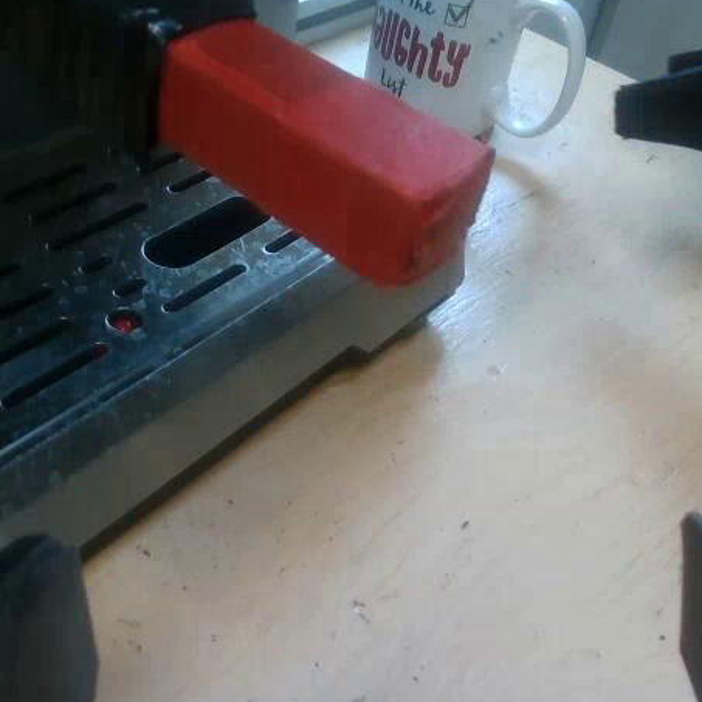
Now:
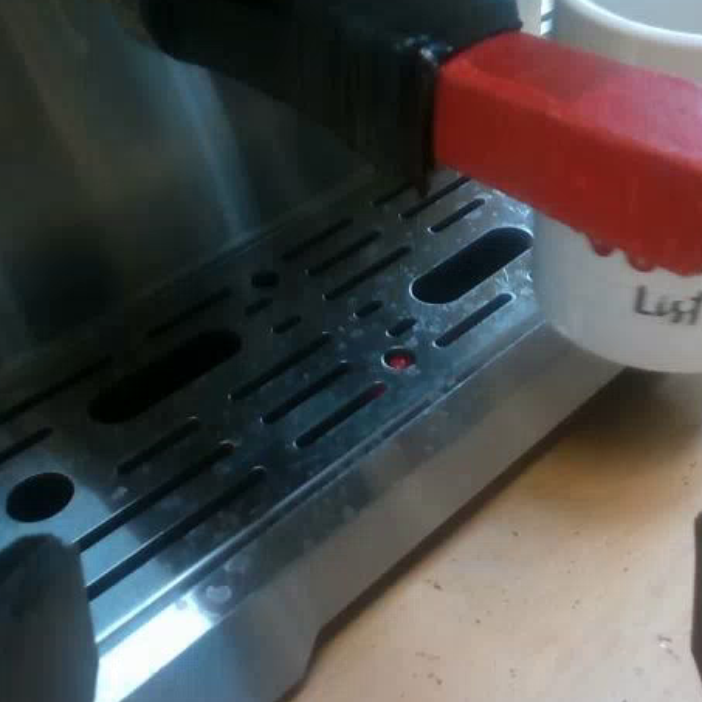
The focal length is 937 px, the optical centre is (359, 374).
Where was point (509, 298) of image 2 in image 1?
[242, 269]
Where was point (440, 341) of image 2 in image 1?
[169, 306]
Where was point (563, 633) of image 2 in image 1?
[266, 599]
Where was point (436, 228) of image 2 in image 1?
[175, 188]
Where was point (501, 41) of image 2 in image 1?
[232, 28]
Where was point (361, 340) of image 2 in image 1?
[85, 297]
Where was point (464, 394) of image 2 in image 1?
[188, 362]
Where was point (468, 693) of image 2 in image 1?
[167, 659]
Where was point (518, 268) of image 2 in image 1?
[254, 240]
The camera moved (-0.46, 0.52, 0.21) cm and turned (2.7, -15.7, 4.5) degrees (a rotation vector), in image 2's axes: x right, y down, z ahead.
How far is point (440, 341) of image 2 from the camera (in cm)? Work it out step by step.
In image 1: (169, 306)
Lens distortion: small
Without the rotation = (169, 306) rotated by (-2.7, 15.7, -4.5) degrees = (425, 356)
Shift in x = 425 - 440 = -15 px
Pixels from centre = 425 - 359 = 66 px
Depth = (focal length * move right - pixels from centre * move ahead) / shift = (937 * (-0.46) - 66 * 0.21) / (-15) = (-431.02 - 13.86) / (-15) = -444.88 / (-15) = 29.7 cm
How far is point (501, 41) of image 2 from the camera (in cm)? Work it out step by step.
In image 1: (232, 28)
Lens distortion: small
Without the rotation = (232, 28) rotated by (-2.7, 15.7, -4.5) degrees = (465, 79)
Shift in y = 79 - 41 = 38 px
Pixels from centre = 79 - 374 = -295 px
Depth = (focal length * move down - pixels from centre * move ahead) / shift = (937 * 0.52 - (-295) * 0.21) / 38 = (487.24 - (-61.95)) / 38 = 549.19 / 38 = 14.5 cm
